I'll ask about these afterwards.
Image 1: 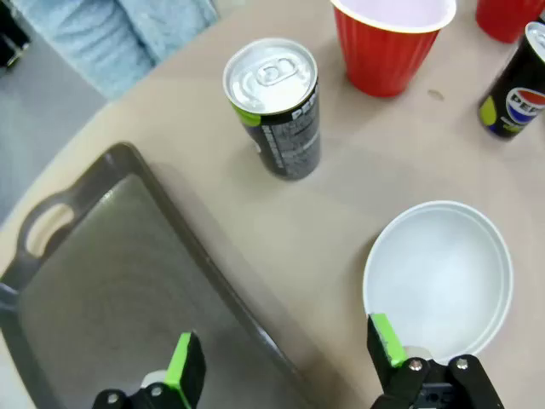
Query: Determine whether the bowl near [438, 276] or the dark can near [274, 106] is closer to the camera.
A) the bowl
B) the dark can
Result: B)
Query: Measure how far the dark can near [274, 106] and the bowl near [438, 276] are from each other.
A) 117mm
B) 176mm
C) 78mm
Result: B)
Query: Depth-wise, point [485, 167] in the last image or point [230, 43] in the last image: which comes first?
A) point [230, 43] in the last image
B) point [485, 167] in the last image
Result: B)
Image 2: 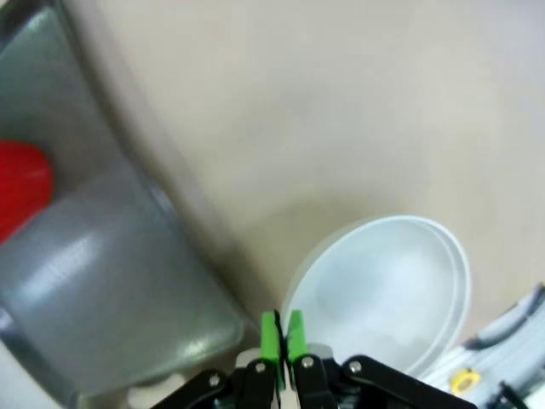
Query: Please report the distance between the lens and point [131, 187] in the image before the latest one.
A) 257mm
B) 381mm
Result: A)
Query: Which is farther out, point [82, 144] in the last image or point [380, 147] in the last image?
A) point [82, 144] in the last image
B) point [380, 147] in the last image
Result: B)
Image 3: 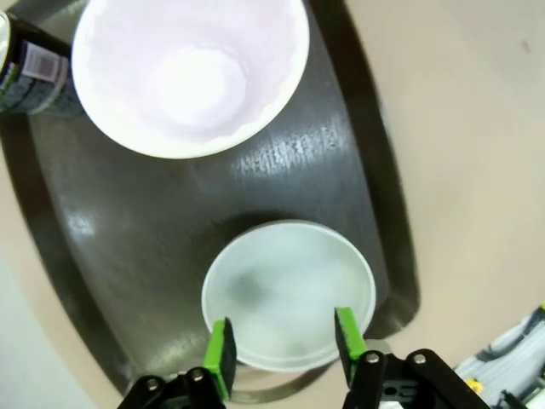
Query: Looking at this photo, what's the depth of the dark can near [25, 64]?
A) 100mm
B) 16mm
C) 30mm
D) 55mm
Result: A)
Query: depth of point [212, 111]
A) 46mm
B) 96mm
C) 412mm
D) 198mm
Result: D)
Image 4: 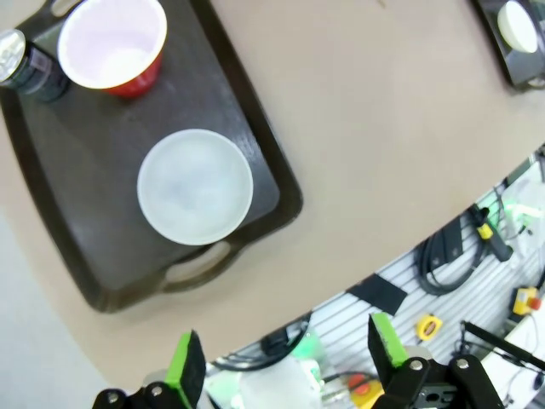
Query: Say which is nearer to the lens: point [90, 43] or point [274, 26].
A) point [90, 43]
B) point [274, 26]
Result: A)
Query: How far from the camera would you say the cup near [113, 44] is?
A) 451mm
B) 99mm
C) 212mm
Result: C)
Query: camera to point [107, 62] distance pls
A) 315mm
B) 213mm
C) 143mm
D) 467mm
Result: B)
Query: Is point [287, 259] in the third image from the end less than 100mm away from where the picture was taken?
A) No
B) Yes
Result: A)
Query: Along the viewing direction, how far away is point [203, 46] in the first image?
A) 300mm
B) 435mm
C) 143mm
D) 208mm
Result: A)
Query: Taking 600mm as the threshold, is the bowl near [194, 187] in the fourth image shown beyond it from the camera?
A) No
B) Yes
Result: A)
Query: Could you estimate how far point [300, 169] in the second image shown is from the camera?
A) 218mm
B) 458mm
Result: A)
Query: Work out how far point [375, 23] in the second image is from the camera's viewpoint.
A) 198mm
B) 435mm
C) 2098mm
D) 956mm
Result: A)
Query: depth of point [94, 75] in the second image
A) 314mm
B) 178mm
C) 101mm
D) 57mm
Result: B)
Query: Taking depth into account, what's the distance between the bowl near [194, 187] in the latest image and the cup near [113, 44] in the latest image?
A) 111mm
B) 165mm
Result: B)
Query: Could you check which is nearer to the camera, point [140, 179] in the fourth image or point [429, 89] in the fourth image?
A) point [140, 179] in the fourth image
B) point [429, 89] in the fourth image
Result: A)
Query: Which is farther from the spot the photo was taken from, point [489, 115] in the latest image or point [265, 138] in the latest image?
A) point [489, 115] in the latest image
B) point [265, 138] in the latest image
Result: A)
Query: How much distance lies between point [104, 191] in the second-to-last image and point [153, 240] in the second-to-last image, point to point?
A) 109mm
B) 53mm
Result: B)
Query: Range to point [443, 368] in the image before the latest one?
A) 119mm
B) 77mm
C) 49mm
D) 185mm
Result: B)
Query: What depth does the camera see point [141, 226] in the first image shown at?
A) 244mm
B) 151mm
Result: A)
